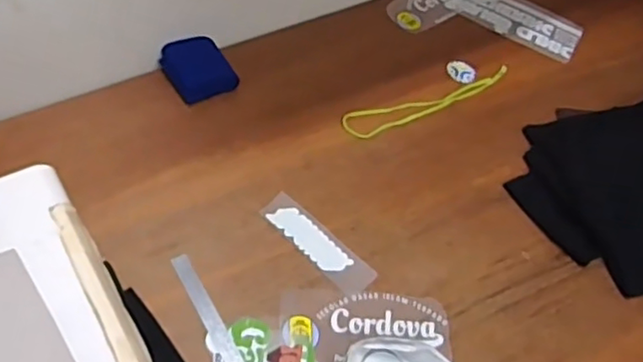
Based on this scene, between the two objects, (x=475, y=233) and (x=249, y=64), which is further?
(x=249, y=64)

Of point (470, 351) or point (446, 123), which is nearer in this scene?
point (470, 351)

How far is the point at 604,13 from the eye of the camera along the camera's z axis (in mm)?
1472

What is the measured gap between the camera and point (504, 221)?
1.068 m

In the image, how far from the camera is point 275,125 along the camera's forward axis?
3.577 ft

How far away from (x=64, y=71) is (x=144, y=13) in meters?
0.172

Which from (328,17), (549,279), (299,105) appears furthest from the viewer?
(328,17)

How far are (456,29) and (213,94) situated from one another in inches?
21.75

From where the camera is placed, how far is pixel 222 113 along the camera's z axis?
1.102 m

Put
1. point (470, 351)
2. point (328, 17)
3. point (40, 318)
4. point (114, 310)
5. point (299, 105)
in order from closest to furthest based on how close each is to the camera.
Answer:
point (40, 318) → point (114, 310) → point (470, 351) → point (299, 105) → point (328, 17)

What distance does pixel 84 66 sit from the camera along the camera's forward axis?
3.367ft

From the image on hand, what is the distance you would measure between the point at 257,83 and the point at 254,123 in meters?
0.096

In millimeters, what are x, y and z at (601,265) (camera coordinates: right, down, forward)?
(441, 134, 1056)

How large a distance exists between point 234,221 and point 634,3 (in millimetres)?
1100

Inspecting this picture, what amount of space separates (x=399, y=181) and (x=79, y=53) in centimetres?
57.9

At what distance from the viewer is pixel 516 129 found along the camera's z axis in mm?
1190

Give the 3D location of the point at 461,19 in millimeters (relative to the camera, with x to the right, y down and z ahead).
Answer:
(291, -344, 1372)

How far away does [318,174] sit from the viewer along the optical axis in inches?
41.22

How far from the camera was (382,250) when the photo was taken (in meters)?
0.994

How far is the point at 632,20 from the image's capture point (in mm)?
1469

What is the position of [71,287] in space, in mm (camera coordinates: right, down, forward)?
(-281, 118, 671)

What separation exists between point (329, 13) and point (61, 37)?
0.536 metres

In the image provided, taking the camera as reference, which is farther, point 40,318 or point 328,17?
point 328,17
